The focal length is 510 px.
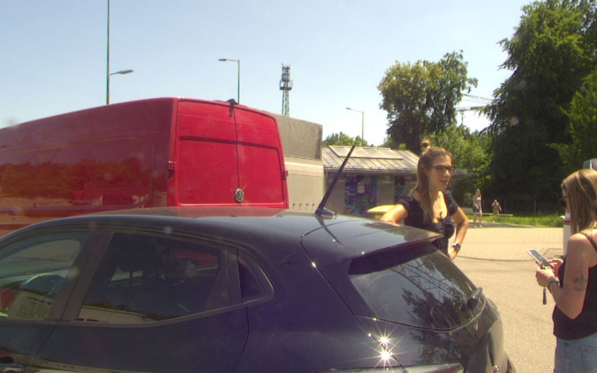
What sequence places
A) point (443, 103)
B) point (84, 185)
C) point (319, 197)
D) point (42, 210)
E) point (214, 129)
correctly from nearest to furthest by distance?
1. point (214, 129)
2. point (84, 185)
3. point (42, 210)
4. point (319, 197)
5. point (443, 103)

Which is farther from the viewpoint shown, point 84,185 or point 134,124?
point 84,185

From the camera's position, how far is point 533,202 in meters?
50.1

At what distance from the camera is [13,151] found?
7.09m

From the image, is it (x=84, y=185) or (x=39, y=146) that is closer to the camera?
(x=84, y=185)

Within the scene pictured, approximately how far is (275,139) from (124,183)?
177 centimetres

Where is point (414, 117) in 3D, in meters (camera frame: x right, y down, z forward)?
(14.84, -8.51, 64.24)

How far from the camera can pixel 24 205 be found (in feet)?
22.0

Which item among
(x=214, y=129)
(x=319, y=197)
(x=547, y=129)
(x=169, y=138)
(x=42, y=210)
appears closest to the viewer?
(x=169, y=138)

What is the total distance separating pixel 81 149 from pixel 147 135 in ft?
3.94

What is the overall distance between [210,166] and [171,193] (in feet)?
1.78

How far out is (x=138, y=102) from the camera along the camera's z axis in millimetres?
5410

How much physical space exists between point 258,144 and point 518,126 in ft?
171

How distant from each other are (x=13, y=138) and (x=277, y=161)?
3809 millimetres

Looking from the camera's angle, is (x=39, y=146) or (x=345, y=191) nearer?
(x=39, y=146)

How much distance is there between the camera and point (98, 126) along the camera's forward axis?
5.77 m

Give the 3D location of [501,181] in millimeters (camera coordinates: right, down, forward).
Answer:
(22745, -509, 55853)

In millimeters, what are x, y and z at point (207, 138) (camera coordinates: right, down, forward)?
(-940, -473, 5300)

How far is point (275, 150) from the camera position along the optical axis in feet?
20.2

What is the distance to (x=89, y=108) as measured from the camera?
19.8ft

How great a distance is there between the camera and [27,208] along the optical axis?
6569 mm

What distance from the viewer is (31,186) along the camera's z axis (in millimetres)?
6586

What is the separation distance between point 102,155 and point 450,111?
6242 centimetres
